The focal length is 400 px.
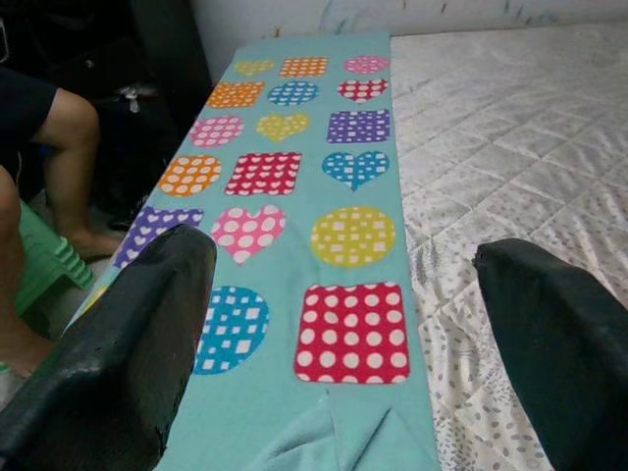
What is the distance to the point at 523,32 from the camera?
116.5cm

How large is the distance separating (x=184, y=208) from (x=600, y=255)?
66.6cm

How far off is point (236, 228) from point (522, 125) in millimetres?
612

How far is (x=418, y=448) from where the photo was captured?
1.316 ft

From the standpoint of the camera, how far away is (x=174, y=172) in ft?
2.667

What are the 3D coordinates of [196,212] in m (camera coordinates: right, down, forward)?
(-0.215, -0.034, 0.717)

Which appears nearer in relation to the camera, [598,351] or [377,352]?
[598,351]

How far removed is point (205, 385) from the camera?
0.476m

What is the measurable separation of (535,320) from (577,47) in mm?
1281

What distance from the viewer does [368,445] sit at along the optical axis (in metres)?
0.407

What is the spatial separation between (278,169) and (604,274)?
0.556 metres

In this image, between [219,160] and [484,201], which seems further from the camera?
[219,160]

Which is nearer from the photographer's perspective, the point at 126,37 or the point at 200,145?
the point at 200,145

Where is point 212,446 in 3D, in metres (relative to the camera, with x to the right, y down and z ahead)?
(-0.111, 0.231, 0.424)

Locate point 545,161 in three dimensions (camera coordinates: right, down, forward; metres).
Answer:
(0.416, -0.127, 0.721)

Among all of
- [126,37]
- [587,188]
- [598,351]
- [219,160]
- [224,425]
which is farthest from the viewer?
[126,37]

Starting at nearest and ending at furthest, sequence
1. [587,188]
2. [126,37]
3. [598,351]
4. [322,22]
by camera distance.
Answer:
[598,351], [587,188], [126,37], [322,22]

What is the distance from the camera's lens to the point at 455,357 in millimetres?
475

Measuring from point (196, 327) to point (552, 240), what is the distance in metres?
0.624

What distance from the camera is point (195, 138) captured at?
0.898 metres

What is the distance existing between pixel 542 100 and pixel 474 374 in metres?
0.693

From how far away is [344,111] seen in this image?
3.035 ft

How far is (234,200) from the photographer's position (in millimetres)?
731
